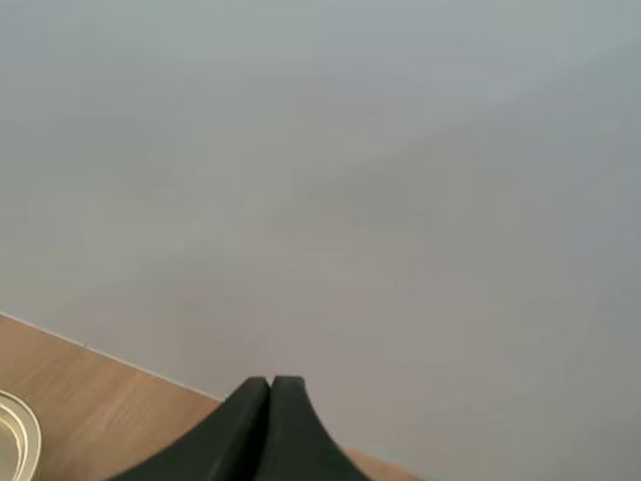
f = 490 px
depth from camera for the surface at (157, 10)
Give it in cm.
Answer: 34.5 cm.
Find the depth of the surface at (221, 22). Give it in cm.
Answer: 33.1 cm.
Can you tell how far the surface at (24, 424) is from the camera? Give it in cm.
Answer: 39.7 cm.
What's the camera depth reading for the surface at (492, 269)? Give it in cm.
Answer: 34.3 cm.
